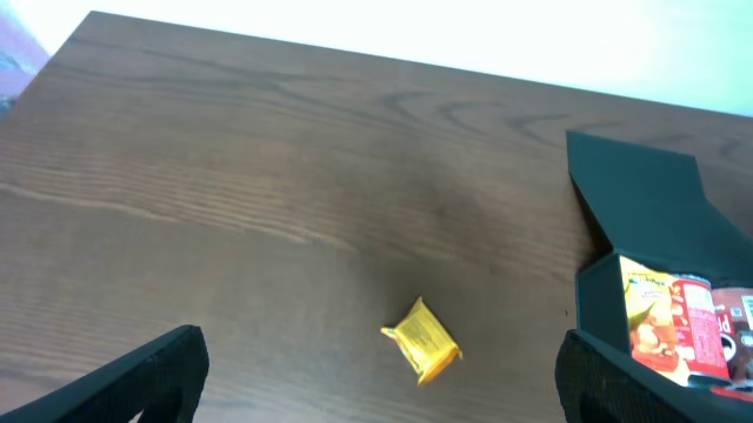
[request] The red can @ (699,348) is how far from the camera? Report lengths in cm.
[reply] Maybe 36.8 centimetres.
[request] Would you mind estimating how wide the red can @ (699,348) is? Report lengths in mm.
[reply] I'd estimate 42 millimetres.
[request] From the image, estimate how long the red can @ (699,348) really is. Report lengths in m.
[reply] 0.096 metres, roughly.
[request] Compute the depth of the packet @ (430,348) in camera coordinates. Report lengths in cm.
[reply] Somewhere near 39.1 centimetres.
